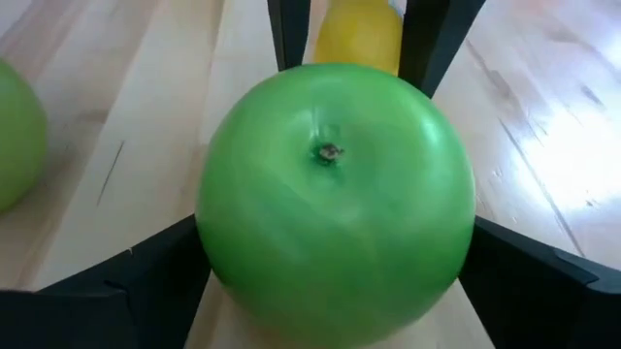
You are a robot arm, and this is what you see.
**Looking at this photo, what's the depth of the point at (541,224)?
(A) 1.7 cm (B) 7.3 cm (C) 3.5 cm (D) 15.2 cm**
(D)

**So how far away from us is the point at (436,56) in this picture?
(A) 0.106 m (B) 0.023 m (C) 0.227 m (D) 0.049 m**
(A)

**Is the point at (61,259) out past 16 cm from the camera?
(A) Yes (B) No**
(B)

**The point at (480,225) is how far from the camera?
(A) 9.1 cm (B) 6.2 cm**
(A)

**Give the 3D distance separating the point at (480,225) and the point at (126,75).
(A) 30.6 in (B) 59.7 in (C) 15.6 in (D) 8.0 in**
(D)

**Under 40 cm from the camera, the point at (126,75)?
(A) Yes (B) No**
(A)

